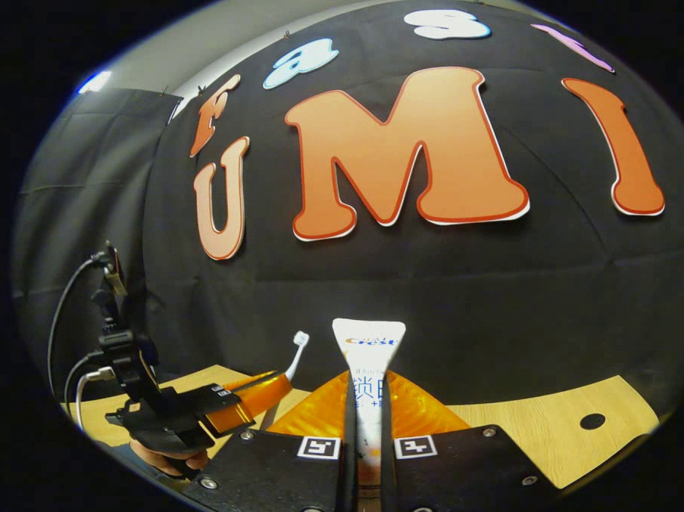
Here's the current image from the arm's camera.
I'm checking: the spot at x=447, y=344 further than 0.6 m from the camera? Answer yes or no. no
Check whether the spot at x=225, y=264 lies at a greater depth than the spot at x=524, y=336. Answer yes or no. yes
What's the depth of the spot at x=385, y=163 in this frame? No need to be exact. 0.30 m
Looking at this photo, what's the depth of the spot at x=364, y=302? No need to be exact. 0.35 m
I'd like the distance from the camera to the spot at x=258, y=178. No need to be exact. 0.43 m
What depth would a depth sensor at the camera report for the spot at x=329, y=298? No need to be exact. 0.38 m
